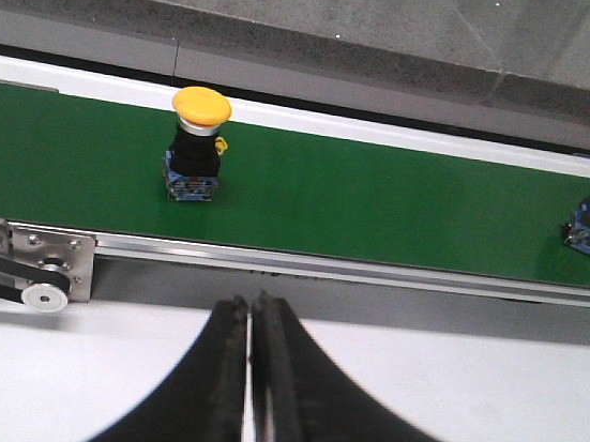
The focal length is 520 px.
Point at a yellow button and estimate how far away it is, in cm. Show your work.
Location: (200, 105)
Edge pixels: (174, 99), (230, 113)
Span in pixels = √((230 − 174)² + (113 − 99)²) = 58 px
Physical span ≈ 3.6 cm
Distance from the camera = focal length × physical span / span in pixels = 520 × 3.6 / 58 = 32.3 cm
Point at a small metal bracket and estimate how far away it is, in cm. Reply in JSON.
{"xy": [56, 249], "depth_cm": 33.6}
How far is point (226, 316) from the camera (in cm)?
10.8
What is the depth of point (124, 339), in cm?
36.0
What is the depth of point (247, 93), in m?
0.629
